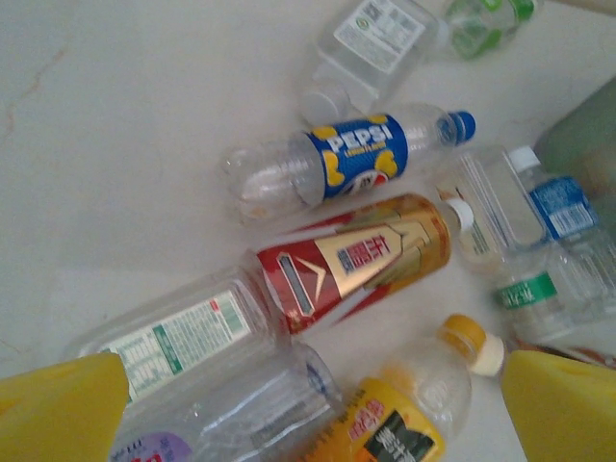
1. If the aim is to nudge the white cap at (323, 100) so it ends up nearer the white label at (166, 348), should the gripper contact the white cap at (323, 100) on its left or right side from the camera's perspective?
right
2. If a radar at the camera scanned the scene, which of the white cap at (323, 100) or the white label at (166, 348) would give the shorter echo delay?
the white label
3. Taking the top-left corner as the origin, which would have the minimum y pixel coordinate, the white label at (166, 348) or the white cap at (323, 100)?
the white cap
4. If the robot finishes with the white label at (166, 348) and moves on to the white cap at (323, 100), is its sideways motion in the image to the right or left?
right
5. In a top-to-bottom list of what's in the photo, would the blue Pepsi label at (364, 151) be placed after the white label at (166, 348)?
no
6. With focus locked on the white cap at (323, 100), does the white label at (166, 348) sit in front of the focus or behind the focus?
in front of the focus
